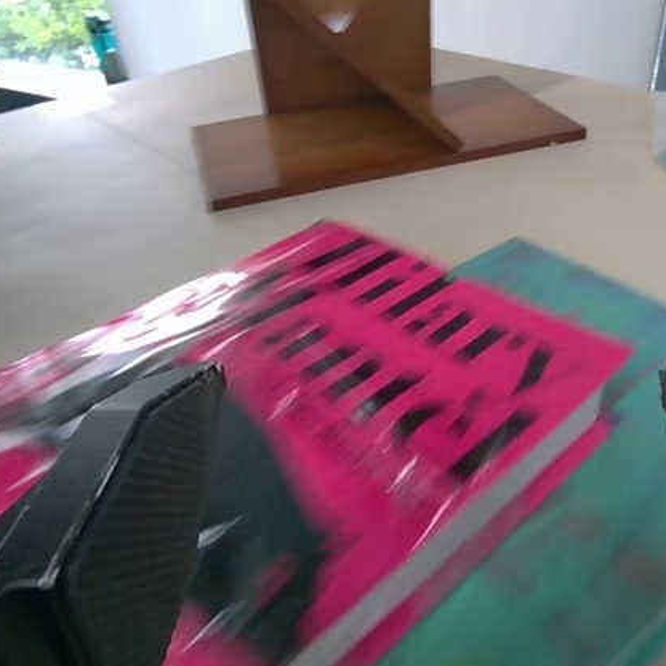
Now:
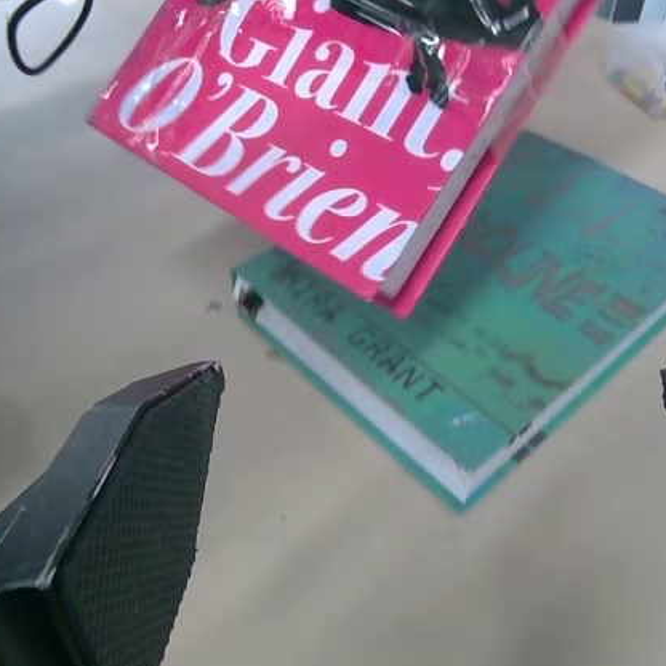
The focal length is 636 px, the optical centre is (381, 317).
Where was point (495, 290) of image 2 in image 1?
hidden
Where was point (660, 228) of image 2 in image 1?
out of view
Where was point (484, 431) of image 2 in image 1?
out of view
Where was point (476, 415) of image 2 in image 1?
out of view
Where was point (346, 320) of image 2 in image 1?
hidden
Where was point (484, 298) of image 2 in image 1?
hidden
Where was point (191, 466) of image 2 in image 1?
on the gripper
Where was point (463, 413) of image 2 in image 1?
out of view
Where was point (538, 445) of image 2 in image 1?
out of view
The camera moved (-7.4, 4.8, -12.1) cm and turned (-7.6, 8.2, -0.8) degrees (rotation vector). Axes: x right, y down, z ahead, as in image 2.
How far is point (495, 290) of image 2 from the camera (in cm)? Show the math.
In image 1: hidden, so can't triangulate
Estimated depth ~ 31.6 cm
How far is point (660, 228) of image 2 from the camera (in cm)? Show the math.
In image 1: out of view, so can't triangulate
Estimated depth ~ 35.7 cm
